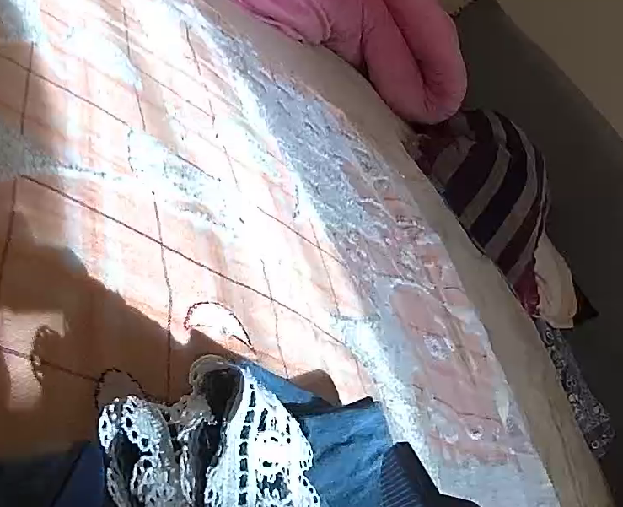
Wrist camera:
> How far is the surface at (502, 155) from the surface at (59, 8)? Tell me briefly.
About 111.3 cm apart.
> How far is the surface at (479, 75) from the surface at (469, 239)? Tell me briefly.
About 111.3 cm apart.
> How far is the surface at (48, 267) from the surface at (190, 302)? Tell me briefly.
About 7.3 cm apart.
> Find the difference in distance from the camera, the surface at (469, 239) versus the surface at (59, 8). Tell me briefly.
78.5 cm behind.
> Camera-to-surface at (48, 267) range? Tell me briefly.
Maybe 17.3 cm.
